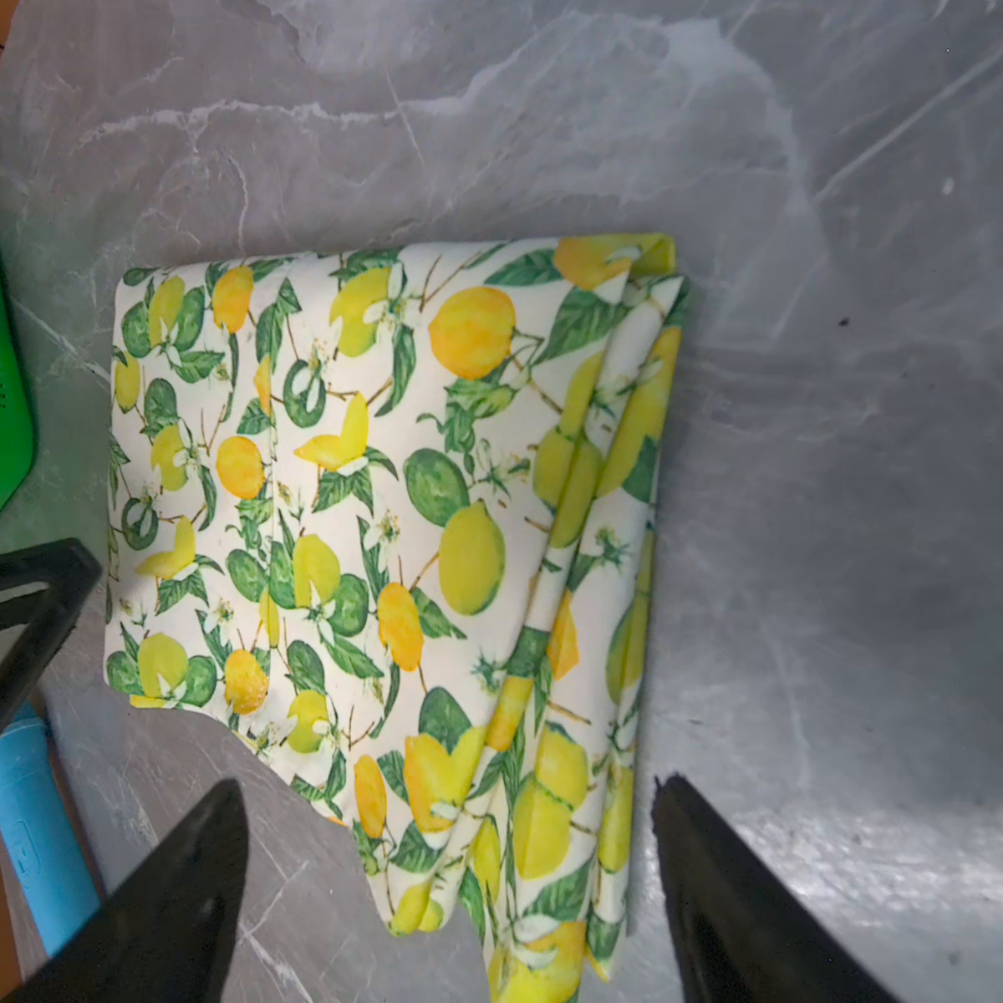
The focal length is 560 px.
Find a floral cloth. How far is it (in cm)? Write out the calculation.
Location: (388, 423)
Edge pixels: (373, 894), (402, 248)
Size in the image = √((402 − 373)² + (894 − 248)²) = 647 px
Actual size ≈ 17.5 cm
Distance = focal length × actual size ÷ size in the image = 560 × 17.5 ÷ 647 = 15.1 cm
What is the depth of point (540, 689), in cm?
14.0
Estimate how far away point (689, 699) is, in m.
0.14
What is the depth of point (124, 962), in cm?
6.2
